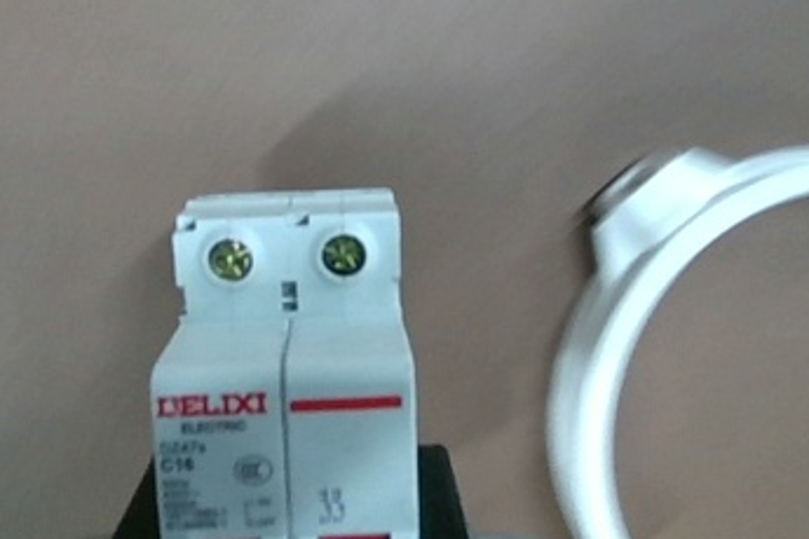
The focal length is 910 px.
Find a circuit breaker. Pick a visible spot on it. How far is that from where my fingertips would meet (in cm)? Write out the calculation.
Where the fingertips would meet: at (302, 491), depth ≈ 16.4 cm
Circuit breaker: at (289, 394), depth ≈ 12.1 cm
Ahead = object depth - fingertip depth = 12.1 - 16.4 = -4.3 cm
Right of the fingertips ≈ 0.1 cm
Down from the fingertips ≈ -2.8 cm
Straight-line distance = sqrt(ahead^2 + right^2 + down^2) = sqrt((-4.3)^2 + 0.1^2 + (-2.8)^2) = 5.1 cm
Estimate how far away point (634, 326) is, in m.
0.190
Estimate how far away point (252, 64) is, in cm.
19.7
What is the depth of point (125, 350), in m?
0.201
